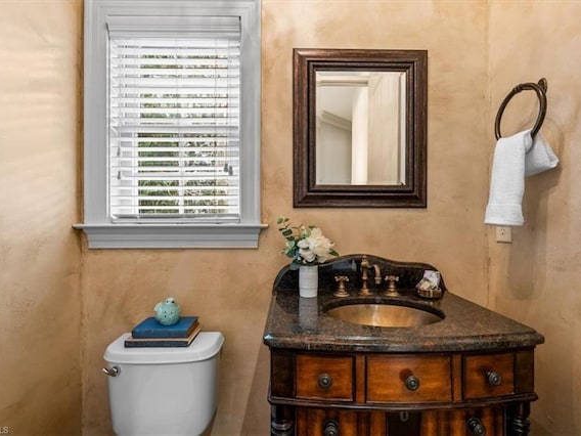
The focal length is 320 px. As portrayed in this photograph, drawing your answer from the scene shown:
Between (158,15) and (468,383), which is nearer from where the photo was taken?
(468,383)

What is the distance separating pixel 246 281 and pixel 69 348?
0.79m

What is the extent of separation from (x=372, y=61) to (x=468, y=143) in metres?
0.57

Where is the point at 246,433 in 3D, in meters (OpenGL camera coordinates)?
(-0.20, -0.96, -1.46)

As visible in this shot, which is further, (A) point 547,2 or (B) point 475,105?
(B) point 475,105

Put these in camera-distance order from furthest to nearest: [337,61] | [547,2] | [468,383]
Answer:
1. [337,61]
2. [547,2]
3. [468,383]

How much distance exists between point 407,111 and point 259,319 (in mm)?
1145

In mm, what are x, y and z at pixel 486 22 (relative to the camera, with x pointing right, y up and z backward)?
(885, 883, -1459)

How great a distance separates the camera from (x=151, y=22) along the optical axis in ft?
4.74

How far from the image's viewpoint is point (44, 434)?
48.7 inches

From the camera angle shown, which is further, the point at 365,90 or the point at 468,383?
the point at 365,90

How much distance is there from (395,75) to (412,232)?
71cm

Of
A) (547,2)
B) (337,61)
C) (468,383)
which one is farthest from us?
(337,61)

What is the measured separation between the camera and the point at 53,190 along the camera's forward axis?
1300 mm

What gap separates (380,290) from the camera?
1.40m

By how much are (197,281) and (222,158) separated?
569 mm

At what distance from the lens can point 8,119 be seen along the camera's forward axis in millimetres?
1102

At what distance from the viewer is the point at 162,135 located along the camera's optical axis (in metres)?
1.48

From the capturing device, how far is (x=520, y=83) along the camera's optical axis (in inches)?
49.2

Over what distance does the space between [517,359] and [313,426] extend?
583mm

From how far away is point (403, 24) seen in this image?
1.46m

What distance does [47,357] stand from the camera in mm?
1259

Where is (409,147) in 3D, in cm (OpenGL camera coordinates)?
(53, 31, -144)
